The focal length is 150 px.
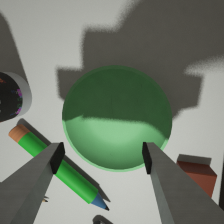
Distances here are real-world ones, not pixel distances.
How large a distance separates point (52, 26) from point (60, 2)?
23mm

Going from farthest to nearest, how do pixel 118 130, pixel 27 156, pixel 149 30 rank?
1. pixel 27 156
2. pixel 118 130
3. pixel 149 30

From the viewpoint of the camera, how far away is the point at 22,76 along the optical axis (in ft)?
0.545

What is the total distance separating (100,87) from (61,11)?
0.272 ft

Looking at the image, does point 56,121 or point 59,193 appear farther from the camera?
point 59,193

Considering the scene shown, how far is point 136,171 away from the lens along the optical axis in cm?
17.1

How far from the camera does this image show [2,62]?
0.166 meters

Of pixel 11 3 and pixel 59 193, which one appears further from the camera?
pixel 59 193

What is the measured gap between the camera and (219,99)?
14.1 centimetres

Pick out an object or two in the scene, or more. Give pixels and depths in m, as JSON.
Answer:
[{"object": "marker", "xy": [64, 169], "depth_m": 0.168}, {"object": "bowl", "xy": [116, 117], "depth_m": 0.156}]

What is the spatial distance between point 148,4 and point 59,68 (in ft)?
0.346

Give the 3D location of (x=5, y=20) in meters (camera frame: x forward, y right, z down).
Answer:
(0.155, -0.112, -0.097)

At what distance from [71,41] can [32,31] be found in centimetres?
4.4

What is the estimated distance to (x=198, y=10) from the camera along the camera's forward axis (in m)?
0.127

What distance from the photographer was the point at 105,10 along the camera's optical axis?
0.454ft

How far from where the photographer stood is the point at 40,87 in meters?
0.166

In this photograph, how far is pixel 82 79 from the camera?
0.134m

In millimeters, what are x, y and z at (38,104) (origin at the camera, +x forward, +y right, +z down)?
(171, -86, -9)
